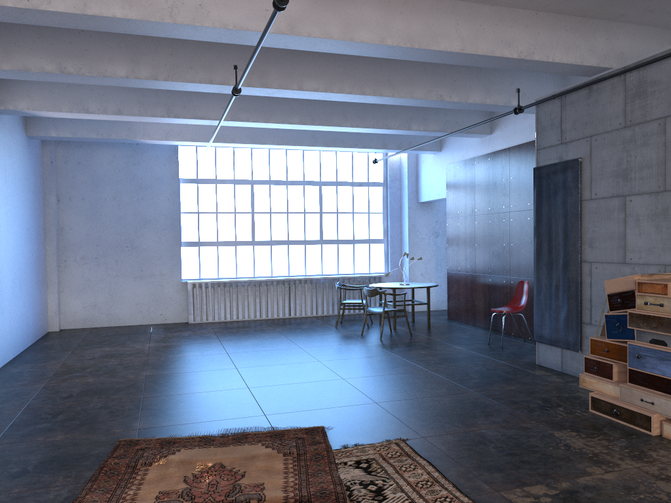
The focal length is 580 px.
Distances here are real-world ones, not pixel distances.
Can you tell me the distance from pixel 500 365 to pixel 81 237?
8500 millimetres

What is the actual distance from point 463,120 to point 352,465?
7367mm

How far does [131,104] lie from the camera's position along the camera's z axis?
834 centimetres

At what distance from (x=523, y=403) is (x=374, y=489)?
8.17 ft

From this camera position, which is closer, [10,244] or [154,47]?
[154,47]

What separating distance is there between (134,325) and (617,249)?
9.27 meters

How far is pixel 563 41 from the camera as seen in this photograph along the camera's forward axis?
242 inches

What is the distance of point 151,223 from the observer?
38.8 feet

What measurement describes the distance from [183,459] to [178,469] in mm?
186

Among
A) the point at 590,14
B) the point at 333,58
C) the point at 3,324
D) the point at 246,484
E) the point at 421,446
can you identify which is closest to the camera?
the point at 246,484

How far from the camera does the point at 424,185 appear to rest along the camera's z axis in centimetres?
1289

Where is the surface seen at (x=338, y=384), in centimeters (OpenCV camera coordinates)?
(-24, 135, 655)

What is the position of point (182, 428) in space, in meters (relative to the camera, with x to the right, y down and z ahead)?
(-1.55, 1.43, 5.06)

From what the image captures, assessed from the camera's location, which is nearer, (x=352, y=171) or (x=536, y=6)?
(x=536, y=6)

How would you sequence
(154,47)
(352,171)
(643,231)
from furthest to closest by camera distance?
(352,171)
(154,47)
(643,231)

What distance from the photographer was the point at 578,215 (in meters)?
6.58

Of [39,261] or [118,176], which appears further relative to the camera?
[118,176]

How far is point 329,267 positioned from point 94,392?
7.31 metres

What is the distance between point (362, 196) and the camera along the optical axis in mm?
13377

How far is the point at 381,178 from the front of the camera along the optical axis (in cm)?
1352

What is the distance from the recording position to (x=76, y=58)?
6301 millimetres

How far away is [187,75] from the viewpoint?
263 inches

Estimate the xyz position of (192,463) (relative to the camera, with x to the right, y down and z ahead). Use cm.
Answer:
(-119, 143, 415)
